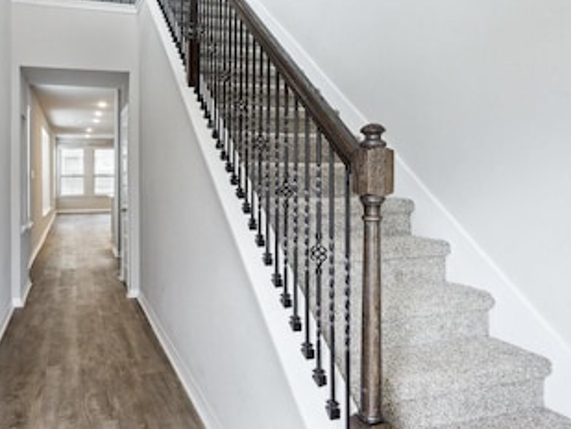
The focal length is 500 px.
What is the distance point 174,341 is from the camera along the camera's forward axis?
3.12 metres

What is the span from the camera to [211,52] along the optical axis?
2668 mm

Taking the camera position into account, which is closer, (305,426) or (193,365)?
(305,426)

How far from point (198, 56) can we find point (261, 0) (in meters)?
1.79

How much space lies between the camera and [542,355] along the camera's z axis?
6.87 ft

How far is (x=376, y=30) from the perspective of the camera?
2932 mm

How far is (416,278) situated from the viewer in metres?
2.38

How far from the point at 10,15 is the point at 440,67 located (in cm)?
322

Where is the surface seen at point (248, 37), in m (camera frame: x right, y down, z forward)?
(-0.18, -0.80, 2.20)

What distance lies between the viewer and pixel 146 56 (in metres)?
3.83

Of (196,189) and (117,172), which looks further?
(117,172)

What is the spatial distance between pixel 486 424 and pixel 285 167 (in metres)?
1.13

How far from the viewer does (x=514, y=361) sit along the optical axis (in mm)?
2030

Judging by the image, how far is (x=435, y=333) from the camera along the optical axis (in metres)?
2.18

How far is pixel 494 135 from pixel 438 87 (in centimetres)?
40

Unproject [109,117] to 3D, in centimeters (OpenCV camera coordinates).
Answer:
(-347, -190, 922)

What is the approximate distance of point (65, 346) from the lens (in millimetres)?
3270

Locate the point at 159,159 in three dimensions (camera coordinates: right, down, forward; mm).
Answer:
(-912, -393, 3431)

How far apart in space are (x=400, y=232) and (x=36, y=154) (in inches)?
243

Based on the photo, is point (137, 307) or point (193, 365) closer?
point (193, 365)

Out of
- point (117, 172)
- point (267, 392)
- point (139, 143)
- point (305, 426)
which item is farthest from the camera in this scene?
point (117, 172)

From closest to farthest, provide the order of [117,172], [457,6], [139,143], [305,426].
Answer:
[305,426] → [457,6] → [139,143] → [117,172]

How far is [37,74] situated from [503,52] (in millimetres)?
3758
